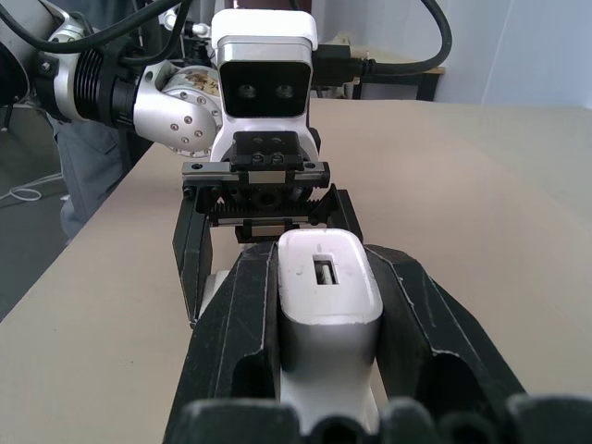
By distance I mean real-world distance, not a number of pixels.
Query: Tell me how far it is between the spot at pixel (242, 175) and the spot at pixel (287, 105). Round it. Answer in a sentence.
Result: The distance of the spot at pixel (242, 175) from the spot at pixel (287, 105) is about 0.04 m.
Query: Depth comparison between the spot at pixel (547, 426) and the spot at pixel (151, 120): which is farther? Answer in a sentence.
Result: For the spot at pixel (547, 426) versus the spot at pixel (151, 120), the deeper object is the spot at pixel (151, 120).
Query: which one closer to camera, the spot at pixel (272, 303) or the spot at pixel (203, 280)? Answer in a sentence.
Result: Between the spot at pixel (272, 303) and the spot at pixel (203, 280), the one that comes first in depth is the spot at pixel (272, 303).
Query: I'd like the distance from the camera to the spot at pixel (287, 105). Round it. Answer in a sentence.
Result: The spot at pixel (287, 105) sits 0.17 m from the camera.
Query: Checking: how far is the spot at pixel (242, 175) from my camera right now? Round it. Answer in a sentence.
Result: In camera coordinates, the spot at pixel (242, 175) has a depth of 0.18 m.
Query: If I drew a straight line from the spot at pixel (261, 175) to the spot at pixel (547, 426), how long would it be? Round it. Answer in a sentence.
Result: The segment joining the spot at pixel (261, 175) and the spot at pixel (547, 426) has a length of 0.15 m.
